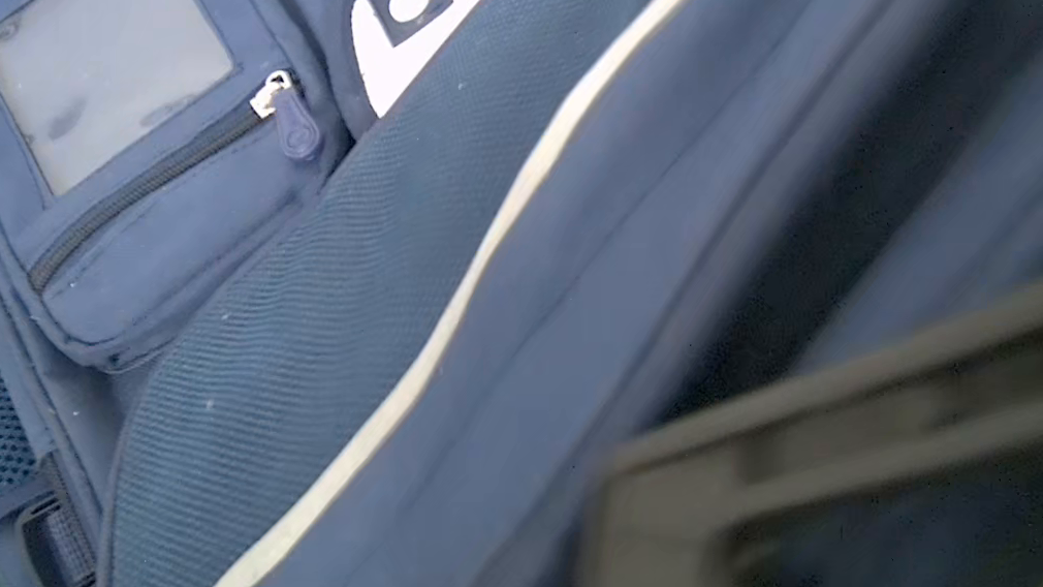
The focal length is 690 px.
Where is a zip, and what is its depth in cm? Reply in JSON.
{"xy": [258, 107], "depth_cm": 22.8}
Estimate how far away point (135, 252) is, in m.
0.225
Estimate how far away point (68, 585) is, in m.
0.224
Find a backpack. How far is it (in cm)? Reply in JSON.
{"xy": [244, 219], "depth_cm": 22.1}
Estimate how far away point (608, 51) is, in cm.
11.1
